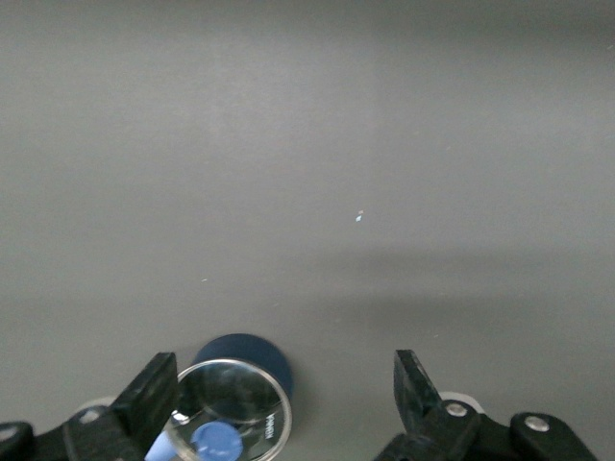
**Work out how far the surface at (322,23) is from the camera's viewpoint. (in m) Roughly is fine.**
0.47

**Between the surface at (364,45) and the surface at (372,338), how much farther out is the latter? (in m) Roughly is fine.**
0.08

**Tell me the distance from the viewpoint to the surface at (537,44). (in m) Roughly is fine.**
0.46

**Distance of the surface at (163,434) from the lens? (in m) Roughly is fine.**
0.52

**Does the surface at (401,171) fall at a range of less than 0.26m from the camera? Answer yes or no.**
no

**Give the depth of the surface at (509,163) relative to the camera. (in m) Roughly is fine.**
0.49

**How far off is the surface at (322,23) from the surface at (163,434)? (in m) Roughly is fine.**
0.59

